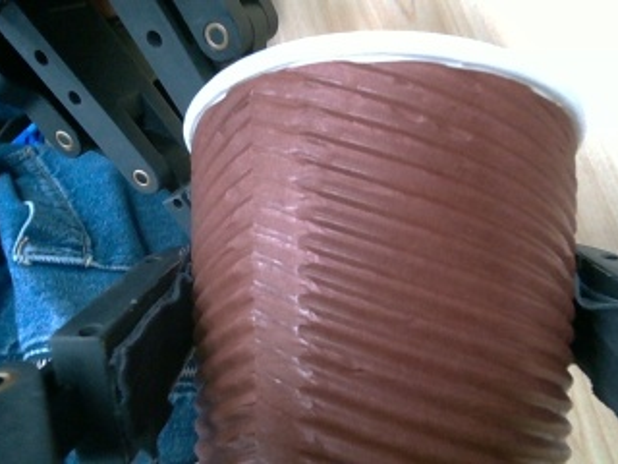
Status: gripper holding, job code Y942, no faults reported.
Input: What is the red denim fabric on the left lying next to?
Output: The denim fabric is blue, not red, and it lies next to the gripper and the cup.
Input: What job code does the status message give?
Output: The job code is Y942.
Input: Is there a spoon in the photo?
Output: No, there isn't.
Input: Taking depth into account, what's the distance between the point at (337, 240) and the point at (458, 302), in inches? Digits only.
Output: 0.8
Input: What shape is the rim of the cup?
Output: The rim of the cup is round.
